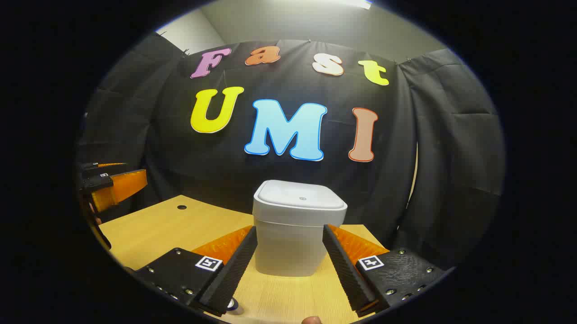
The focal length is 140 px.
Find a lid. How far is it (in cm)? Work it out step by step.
Position in the image: (281, 192)
Opposite edges: (259, 190), (341, 199)
Size in the image = √((341 − 259)² + (199 − 190)²) = 82 px
True size ≈ 18.9 cm
Depth = focal length × true size ÷ size in the image = 140 × 18.9 ÷ 82 = 32.3 cm
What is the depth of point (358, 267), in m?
0.061
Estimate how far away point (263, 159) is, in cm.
64.4
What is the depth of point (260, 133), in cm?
61.0
